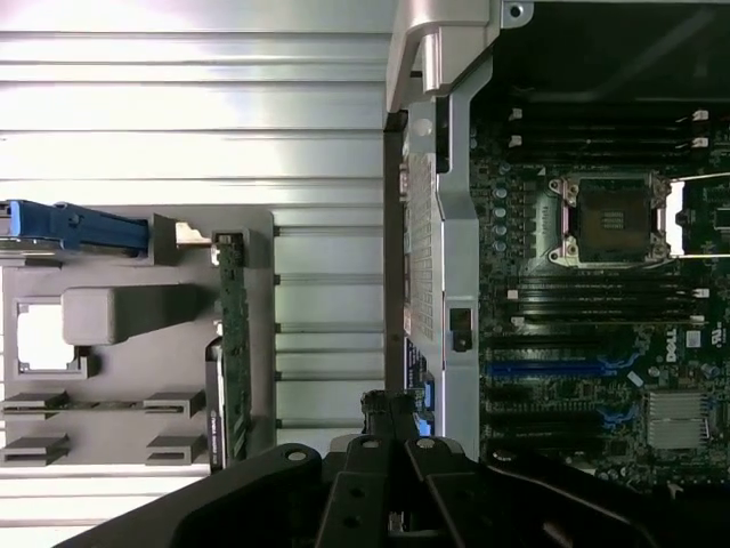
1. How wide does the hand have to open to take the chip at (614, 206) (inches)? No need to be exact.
2 inches
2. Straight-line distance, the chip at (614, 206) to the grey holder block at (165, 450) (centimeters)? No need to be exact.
40 centimeters
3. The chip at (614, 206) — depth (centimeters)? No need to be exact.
35 centimeters
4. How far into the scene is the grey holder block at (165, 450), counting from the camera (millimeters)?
341 millimeters
